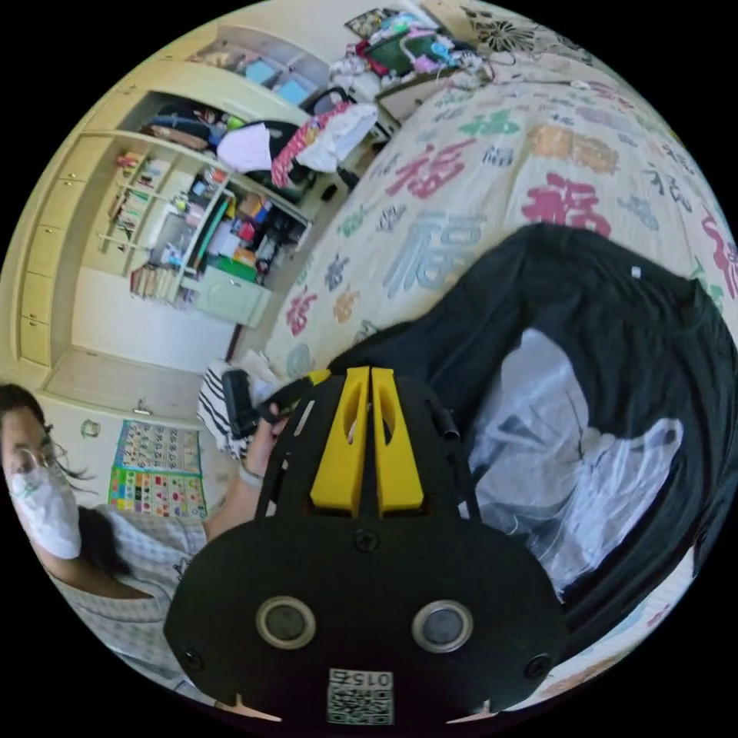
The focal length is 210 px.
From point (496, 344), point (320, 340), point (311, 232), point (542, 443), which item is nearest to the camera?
point (542, 443)

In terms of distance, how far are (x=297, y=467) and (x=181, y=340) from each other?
324.7 cm

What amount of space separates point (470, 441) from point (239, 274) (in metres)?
2.649

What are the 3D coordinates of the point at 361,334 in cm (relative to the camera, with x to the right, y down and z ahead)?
(-1.4, -6.8, 34.1)

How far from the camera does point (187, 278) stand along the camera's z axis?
157.4 cm

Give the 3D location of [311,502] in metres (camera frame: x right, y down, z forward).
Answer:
(-0.019, 0.040, 0.060)

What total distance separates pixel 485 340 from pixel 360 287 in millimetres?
244

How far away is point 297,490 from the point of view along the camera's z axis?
0.199ft

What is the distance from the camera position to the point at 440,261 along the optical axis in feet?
0.883

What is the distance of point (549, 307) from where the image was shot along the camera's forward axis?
0.167 metres

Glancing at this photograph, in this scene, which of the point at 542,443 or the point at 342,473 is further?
the point at 542,443

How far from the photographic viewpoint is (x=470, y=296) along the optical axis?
226mm

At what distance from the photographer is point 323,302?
438 mm

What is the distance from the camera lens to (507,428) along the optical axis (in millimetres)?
182

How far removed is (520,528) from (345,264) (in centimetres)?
50.8

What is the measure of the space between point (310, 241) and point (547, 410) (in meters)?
2.308

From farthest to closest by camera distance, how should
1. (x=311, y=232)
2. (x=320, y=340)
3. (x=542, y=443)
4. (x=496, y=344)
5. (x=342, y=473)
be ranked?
(x=311, y=232)
(x=320, y=340)
(x=496, y=344)
(x=542, y=443)
(x=342, y=473)

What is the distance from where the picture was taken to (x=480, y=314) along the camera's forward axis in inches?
8.43

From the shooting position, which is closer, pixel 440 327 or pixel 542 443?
pixel 542 443

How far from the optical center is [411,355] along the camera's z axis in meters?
0.258

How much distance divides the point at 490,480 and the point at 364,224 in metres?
0.517

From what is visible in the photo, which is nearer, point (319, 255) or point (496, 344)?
point (496, 344)

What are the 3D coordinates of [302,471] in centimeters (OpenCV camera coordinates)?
(-2.3, 3.2, 6.6)
